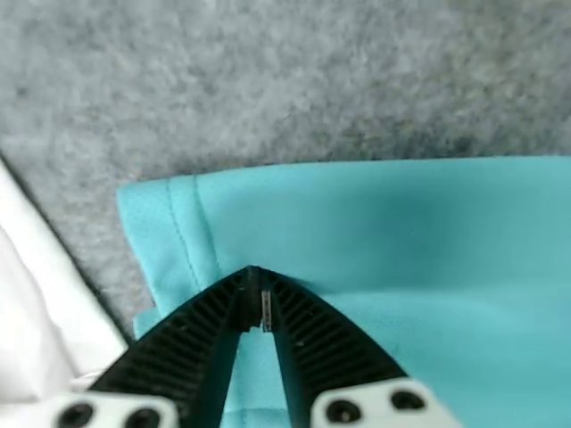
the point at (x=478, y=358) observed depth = 124 millimetres.
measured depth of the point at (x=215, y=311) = 104 millimetres.
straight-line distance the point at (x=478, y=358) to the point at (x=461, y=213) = 50 millimetres.
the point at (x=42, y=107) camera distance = 94 millimetres.
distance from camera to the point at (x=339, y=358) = 87 millimetres.
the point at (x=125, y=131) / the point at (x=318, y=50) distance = 49 millimetres.
